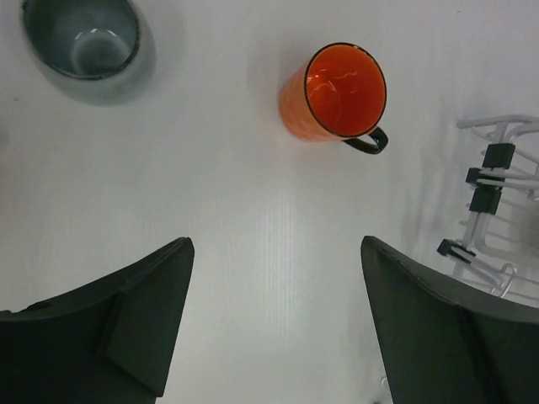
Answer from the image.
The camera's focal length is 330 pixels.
As a shutter curtain closes across the frame starting from the right, which is hidden last, the light blue cup seen at 93,46 or the squat orange-red cup seen at 333,98?
the light blue cup
From which side of the photo should a sideways-moving cover start so that the light blue cup seen at 93,46 stays visible longer than the squat orange-red cup seen at 333,98, left or right?
right
